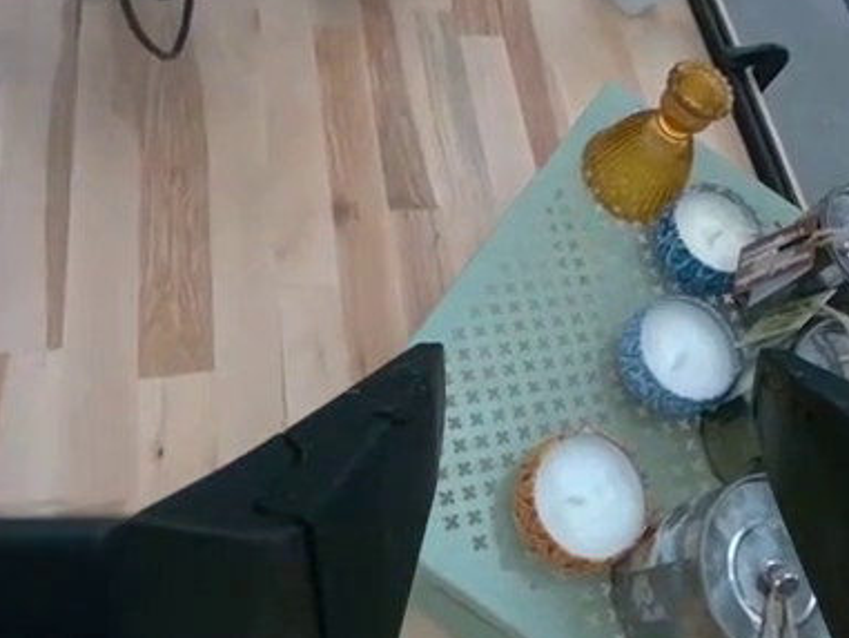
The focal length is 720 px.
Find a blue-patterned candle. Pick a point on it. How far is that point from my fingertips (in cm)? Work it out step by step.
Where the fingertips would meet: at (603, 376), depth ≈ 10.9 cm
Blue-patterned candle: at (678, 360), depth ≈ 37.3 cm
Ahead = object depth − fingertip depth = 37.3 − 10.9 = 26.4 cm
Right of the fingertips ≈ 6.5 cm
Down from the fingertips ≈ 3.7 cm
Total distance = √(ahead² + right² + down²) = √(26.4² + 6.5² + 3.7²) = 27.4 cm
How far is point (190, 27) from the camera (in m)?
0.594
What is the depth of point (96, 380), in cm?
45.7
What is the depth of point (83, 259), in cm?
48.7
